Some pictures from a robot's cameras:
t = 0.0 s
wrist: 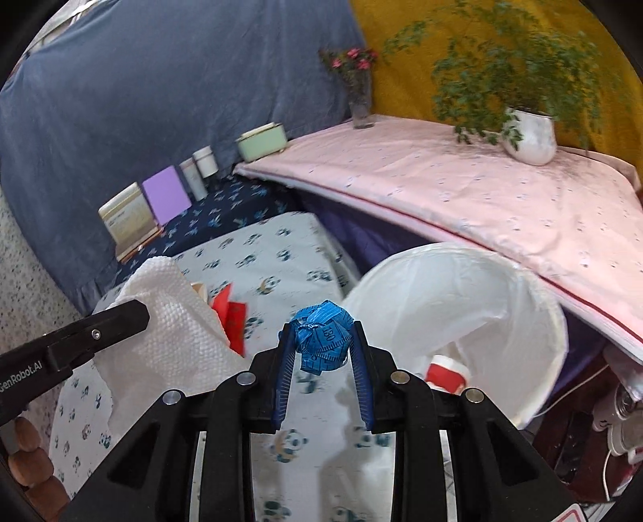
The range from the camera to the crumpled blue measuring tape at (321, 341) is 11.9 centimeters.
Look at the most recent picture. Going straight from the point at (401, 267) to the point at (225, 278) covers 28.2 centimeters.
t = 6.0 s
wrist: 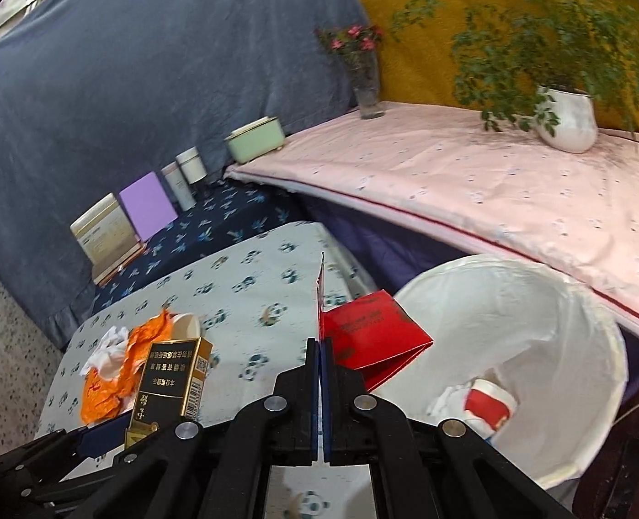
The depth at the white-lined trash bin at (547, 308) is 24.0 centimeters.
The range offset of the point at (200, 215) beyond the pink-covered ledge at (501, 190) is 51.7 centimeters.
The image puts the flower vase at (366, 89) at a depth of 94.7 centimeters.
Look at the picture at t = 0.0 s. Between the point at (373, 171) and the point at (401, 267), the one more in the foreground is the point at (401, 267).
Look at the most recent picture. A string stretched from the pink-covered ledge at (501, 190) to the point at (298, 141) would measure 75.1 centimeters.
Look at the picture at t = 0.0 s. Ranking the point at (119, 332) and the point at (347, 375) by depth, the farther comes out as the point at (347, 375).
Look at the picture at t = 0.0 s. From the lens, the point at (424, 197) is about 36.6 centimeters away.
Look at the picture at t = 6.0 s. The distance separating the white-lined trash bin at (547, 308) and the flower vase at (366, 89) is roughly 100.5 centimeters.
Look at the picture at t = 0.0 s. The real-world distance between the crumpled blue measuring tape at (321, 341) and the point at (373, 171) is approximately 48.0 centimeters.
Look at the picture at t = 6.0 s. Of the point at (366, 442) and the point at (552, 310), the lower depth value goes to the point at (366, 442).
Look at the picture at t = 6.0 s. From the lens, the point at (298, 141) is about 94.0 centimeters away.
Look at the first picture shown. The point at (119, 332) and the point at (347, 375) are 19.4 centimeters apart.
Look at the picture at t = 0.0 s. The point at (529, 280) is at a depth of 22.4 centimeters.
